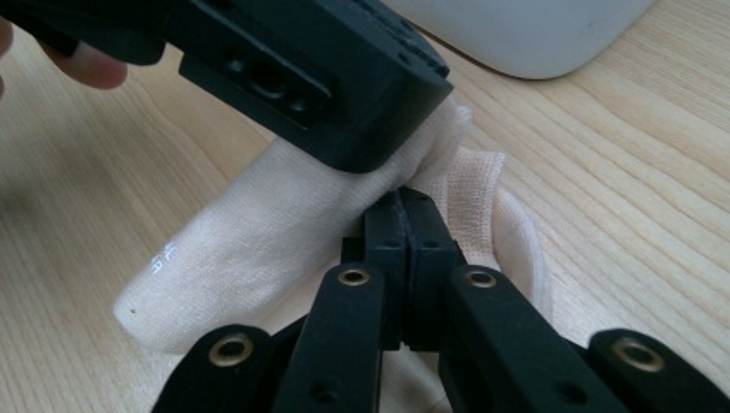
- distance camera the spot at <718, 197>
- The scene depth at the spot at <718, 197> is 4.7 in.
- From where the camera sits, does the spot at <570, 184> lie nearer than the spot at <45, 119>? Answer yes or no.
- Yes.
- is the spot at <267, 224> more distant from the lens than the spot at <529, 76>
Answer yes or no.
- No.
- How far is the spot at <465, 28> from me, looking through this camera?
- From the lens, the spot at <465, 28> is about 5.6 in away.
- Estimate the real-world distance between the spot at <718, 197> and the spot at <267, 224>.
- The 3D distance between the spot at <718, 197> and the spot at <267, 224> comes to 5.6 in.
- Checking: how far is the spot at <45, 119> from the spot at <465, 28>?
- The distance separating the spot at <45, 119> and the spot at <465, 28> is roughly 6.8 in.
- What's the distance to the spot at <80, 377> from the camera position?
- The distance from the camera to the spot at <80, 377> comes out to 4.2 in.
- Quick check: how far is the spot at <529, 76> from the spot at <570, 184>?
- Going straight from the spot at <529, 76> to the spot at <570, 184> covers 1.8 in.
